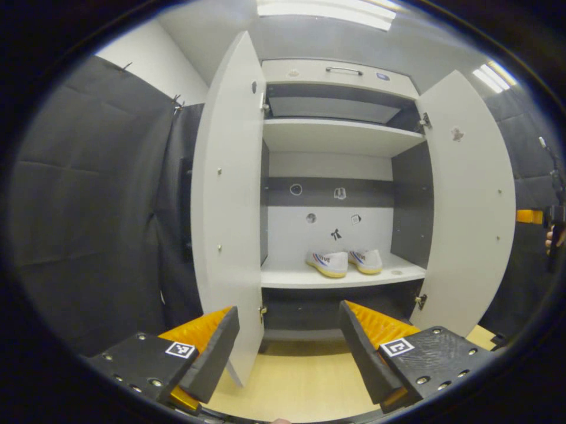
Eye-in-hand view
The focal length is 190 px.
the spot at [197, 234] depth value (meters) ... 0.179
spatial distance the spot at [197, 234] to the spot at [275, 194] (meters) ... 0.562
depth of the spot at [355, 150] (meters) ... 0.646
